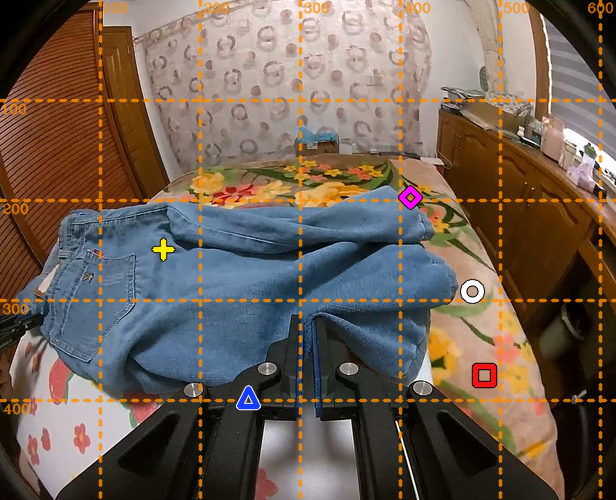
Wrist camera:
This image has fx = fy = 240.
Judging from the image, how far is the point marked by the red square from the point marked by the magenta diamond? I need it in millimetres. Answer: Approx. 687 millimeters.
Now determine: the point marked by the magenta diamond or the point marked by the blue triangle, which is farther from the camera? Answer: The point marked by the magenta diamond.
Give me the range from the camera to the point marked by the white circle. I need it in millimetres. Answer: Approx. 485 millimeters.
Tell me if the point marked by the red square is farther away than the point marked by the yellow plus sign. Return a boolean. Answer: True
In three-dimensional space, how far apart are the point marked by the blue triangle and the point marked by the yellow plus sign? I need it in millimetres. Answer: Approx. 233 millimeters.
